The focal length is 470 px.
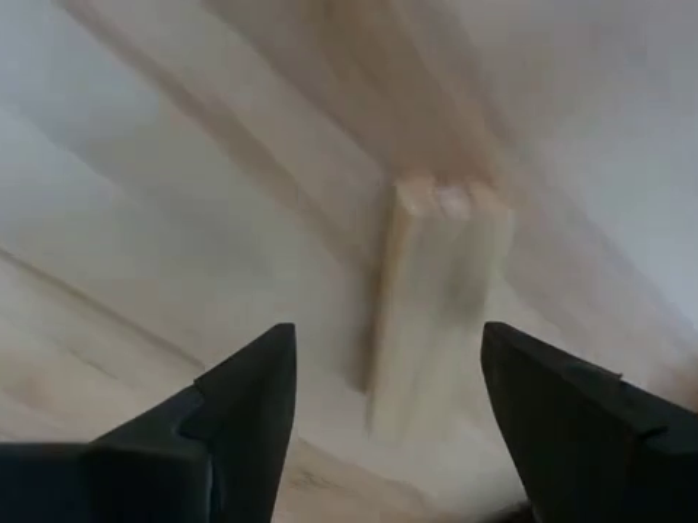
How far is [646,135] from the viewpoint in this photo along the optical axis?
0.106 metres

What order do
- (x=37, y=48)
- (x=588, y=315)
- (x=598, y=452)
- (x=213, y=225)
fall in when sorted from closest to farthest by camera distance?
(x=598, y=452)
(x=37, y=48)
(x=213, y=225)
(x=588, y=315)

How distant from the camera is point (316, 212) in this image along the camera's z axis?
0.114 metres

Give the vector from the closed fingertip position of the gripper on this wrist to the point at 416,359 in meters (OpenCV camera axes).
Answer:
(0.009, 0.011, 0.033)

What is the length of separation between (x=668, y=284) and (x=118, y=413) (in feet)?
0.558

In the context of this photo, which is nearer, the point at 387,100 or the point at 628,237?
the point at 387,100

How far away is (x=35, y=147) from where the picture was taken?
4.07 inches

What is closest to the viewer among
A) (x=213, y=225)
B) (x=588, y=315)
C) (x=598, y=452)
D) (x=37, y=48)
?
(x=598, y=452)

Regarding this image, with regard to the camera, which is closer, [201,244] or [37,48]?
[37,48]

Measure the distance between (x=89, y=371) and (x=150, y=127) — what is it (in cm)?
8.1

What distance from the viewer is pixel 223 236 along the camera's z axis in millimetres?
117

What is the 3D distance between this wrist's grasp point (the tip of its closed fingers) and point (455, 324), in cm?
3.2

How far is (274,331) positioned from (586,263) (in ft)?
0.275

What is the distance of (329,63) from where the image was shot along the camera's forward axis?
96 millimetres

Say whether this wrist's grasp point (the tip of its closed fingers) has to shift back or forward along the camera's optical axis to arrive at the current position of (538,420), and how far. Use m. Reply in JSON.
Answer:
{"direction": "back", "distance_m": 0.028}

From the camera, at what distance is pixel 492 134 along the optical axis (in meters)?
0.105

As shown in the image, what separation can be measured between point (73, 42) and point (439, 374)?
4.93 inches

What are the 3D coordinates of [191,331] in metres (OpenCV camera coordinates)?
(-0.045, 0.020, 0.134)

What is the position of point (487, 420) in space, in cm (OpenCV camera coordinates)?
(4.7, 5.4, 16.0)

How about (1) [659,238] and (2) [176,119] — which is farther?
(1) [659,238]

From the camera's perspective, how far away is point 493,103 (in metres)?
0.101

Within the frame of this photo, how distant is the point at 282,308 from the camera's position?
13.0 cm

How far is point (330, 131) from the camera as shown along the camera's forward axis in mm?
104

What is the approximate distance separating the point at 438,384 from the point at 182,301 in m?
0.081

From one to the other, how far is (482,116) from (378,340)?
0.221 feet

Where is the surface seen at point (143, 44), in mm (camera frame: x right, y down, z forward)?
(-40, -43, 93)

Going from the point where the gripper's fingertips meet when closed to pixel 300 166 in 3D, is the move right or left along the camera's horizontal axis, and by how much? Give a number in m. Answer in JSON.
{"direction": "left", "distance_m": 0.023}
